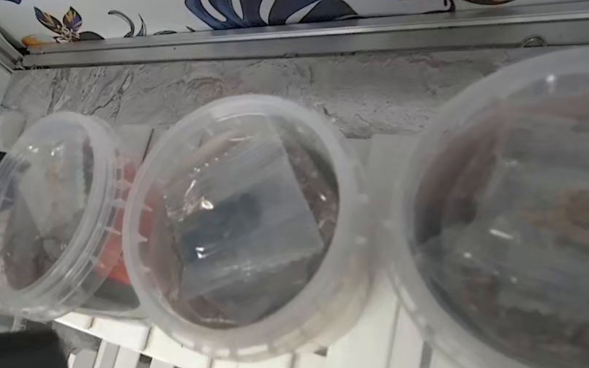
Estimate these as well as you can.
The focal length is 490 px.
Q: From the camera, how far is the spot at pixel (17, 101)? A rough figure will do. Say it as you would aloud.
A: Seventy centimetres
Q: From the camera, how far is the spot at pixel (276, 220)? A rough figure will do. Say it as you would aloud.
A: Fourteen centimetres
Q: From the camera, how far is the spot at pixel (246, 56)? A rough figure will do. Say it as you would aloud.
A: Sixty-one centimetres
